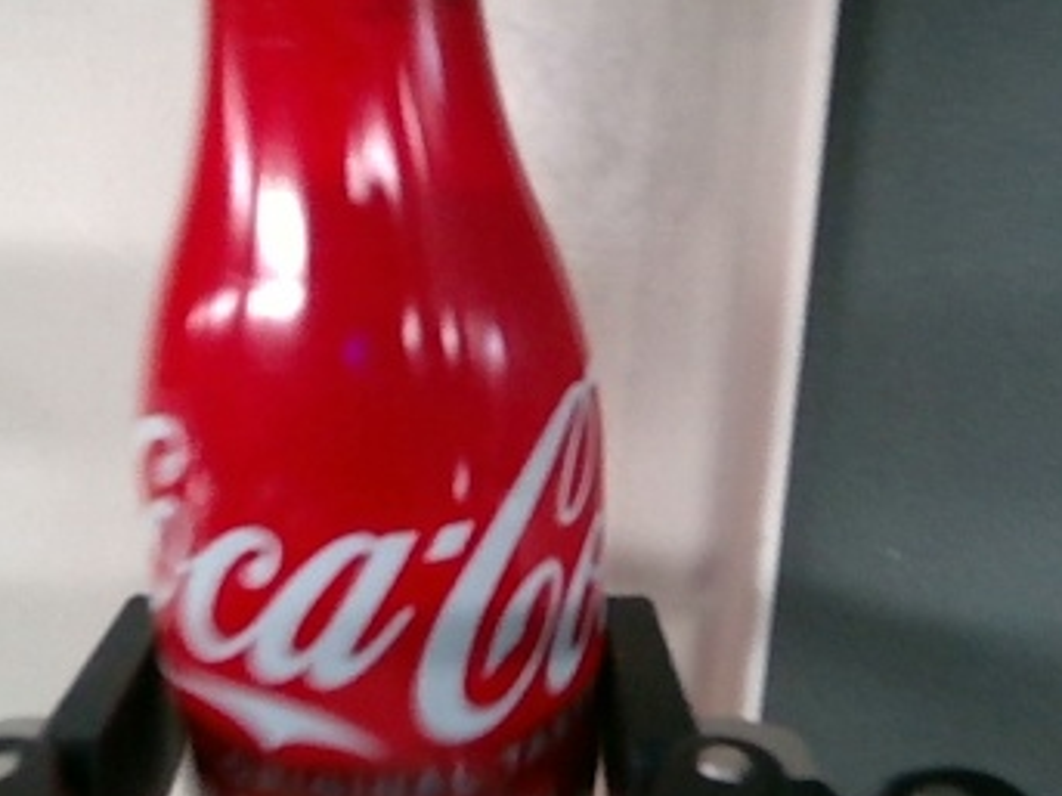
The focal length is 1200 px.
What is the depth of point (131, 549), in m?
0.210
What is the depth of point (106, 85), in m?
0.208
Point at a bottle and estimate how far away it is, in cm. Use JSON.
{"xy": [366, 428], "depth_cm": 10.9}
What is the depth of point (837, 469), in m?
0.187
